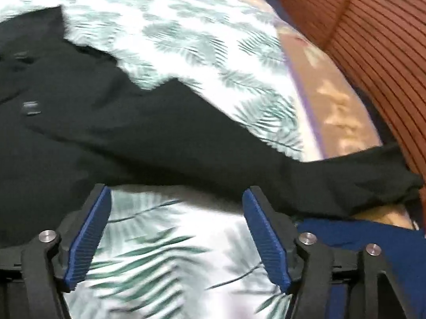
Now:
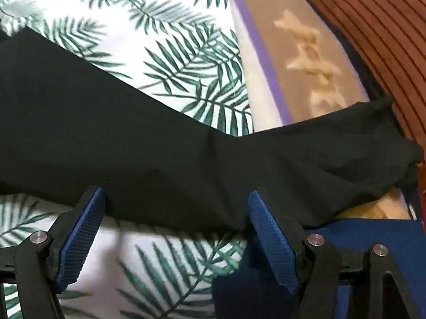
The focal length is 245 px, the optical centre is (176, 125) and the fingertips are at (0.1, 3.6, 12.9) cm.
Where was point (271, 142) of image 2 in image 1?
[317, 166]
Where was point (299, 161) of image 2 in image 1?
[334, 177]
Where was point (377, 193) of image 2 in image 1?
[385, 200]
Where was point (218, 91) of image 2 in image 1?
[282, 136]
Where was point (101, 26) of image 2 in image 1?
[198, 83]
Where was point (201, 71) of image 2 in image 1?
[270, 123]
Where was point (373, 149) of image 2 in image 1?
[383, 174]
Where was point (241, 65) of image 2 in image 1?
[296, 120]
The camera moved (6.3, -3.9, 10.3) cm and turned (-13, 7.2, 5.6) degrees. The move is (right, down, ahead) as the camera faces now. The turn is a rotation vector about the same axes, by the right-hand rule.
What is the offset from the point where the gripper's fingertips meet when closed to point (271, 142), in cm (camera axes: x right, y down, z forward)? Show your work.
Same point in image 1: (317, 166)
Lens distortion: too large to triangulate
Depth ≈ 16.9 cm
Right of the camera ≈ 6.9 cm
Down from the camera ≈ 1.3 cm
From the fingertips = (right, down, depth) − fingertips = (6.9, 1.3, 16.9) − (0.1, 3.6, 12.9) = (6.8, -2.3, 4.0) cm
If I closed now, would that point be between the fingertips? no
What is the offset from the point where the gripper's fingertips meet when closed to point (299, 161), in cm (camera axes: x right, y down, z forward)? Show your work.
Same point in image 1: (334, 177)
Lens distortion: too large to triangulate
Depth ≈ 15.8 cm
Right of the camera ≈ 8.8 cm
Down from the camera ≈ 2.6 cm
From the fingertips = (right, down, depth) − fingertips = (8.8, 2.6, 15.8) − (0.1, 3.6, 12.9) = (8.7, -1.0, 2.9) cm
If I closed now, would that point be between the fingertips? no
